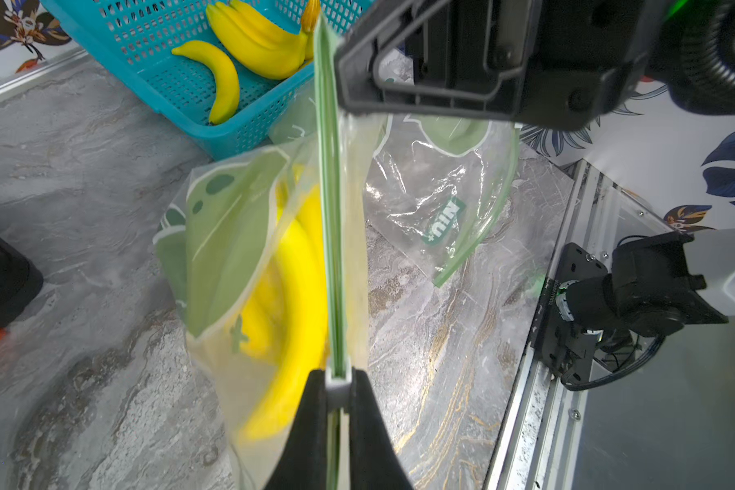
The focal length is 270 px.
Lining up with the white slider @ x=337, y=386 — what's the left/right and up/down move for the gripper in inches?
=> That's 0.0 in left and 0.4 in up.
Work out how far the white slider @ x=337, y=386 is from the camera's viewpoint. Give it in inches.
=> It's roughly 3.3 in from the lens.
